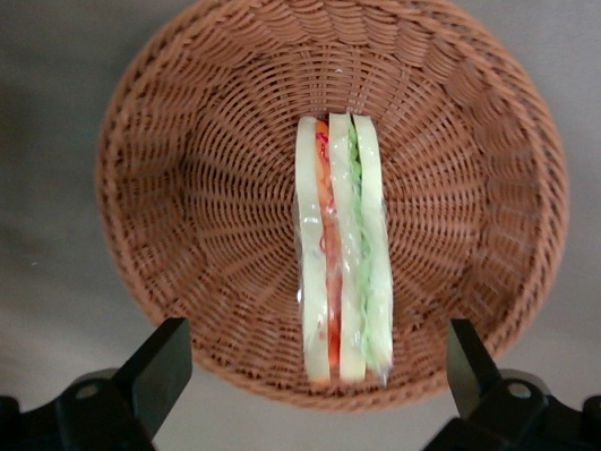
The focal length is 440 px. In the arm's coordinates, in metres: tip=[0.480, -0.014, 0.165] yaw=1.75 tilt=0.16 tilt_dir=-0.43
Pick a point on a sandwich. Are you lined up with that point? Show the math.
Sandwich: at (343, 247)
Where the gripper would land: (344, 241)
Error right in the picture ≈ -0.001 m
Error up in the picture ≈ -0.003 m
Picture right, in the arm's axes = (cos(yaw), sin(yaw)) = (cos(1.75), sin(1.75)) = (-0.178, 0.984)
Picture up, in the arm's axes = (-sin(yaw), cos(yaw)) = (-0.984, -0.178)
Move = error right × picture right + error up × picture up = -0.001 × (-0.178, 0.984) + (-0.003) × (-0.984, -0.178) = (0.003, 0.000) m
New position = tip + move = (0.480, -0.014) + (0.003, 0.000) = (0.483, -0.014) m
Distance to move = √(0.003² + 0.000²) = 0.003 m
Lined up (within 0.02 m)? 0.003 < 0.02, so yes
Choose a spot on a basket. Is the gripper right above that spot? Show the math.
Basket: at (206, 190)
Where the gripper would land: (344, 241)
Error right in the picture ≈ -0.108 m
Error up in the picture ≈ 0.001 m
Picture right, in the arm's axes = (cos(yaw), sin(yaw)) = (cos(1.75), sin(1.75)) = (-0.178, 0.984)
Picture up, in the arm's axes = (-sin(yaw), cos(yaw)) = (-0.984, -0.178)
Move = error right × picture right + error up × picture up = -0.108 × (-0.178, 0.984) + 0.001 × (-0.984, -0.178) = (0.018, -0.106) m
New position = tip + move = (0.480, -0.014) + (0.018, -0.106) = (0.498, -0.120) m
Distance to move = √(0.018² + (-0.106)²) = 0.108 m
Lined up (within 0.02 m)? 0.108 ≥ 0.02, so no
